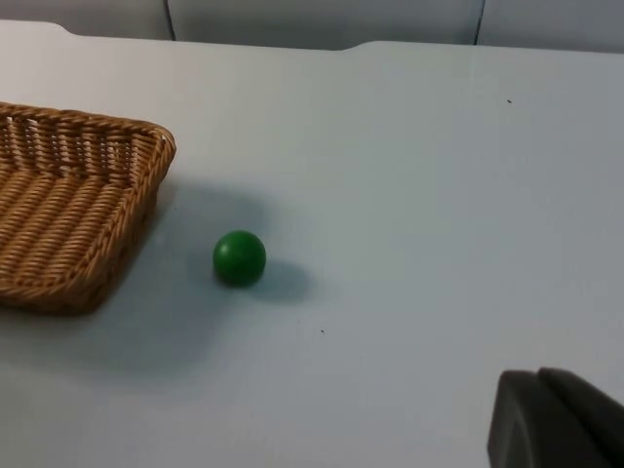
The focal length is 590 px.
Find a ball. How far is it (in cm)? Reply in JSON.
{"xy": [239, 257], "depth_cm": 47.1}
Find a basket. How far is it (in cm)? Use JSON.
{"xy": [68, 205], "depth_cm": 54.7}
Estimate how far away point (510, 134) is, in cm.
63.1
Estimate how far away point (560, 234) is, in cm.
53.2
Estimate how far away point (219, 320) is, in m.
0.474
